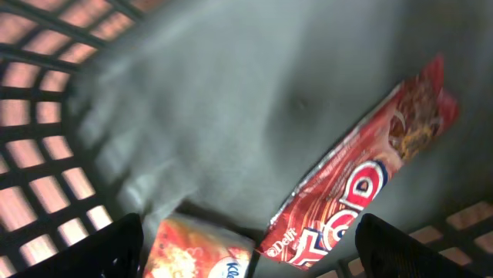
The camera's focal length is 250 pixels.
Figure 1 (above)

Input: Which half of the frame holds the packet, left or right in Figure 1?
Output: Right
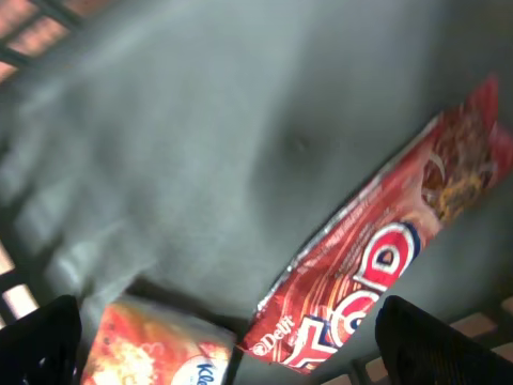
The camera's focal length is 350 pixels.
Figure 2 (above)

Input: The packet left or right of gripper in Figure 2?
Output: Right
